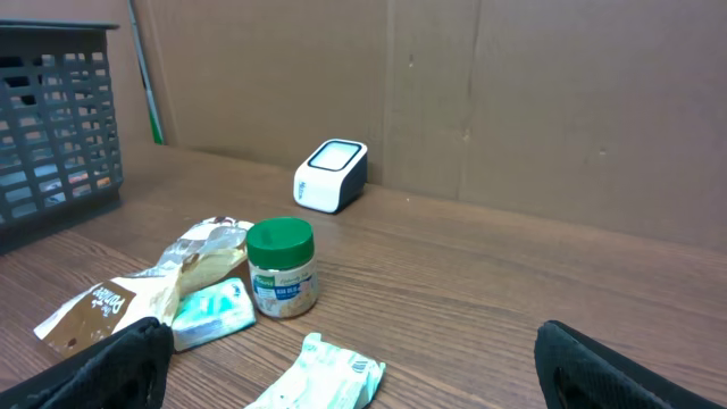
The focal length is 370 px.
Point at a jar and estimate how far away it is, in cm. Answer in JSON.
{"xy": [281, 248], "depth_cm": 33.9}
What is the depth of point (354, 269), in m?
0.45
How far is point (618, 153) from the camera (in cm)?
50.1
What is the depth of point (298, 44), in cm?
69.3
